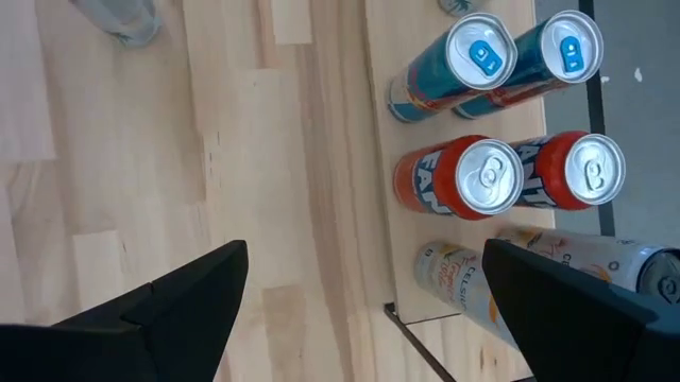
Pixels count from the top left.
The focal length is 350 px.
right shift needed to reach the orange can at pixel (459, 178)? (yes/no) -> yes
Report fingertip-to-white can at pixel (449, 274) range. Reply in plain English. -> Around 8.3 in, I'd say.
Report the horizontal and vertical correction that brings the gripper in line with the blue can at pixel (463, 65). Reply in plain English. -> Correction is 2.9 in to the right and 2.2 in up.
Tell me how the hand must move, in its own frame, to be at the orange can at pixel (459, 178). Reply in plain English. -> Using the gripper's own axes, the move from the fingertips to the orange can at pixel (459, 178) is 3.0 in to the right, 0.8 in down and 5.4 in forward.
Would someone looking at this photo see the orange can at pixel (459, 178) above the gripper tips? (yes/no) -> Yes.
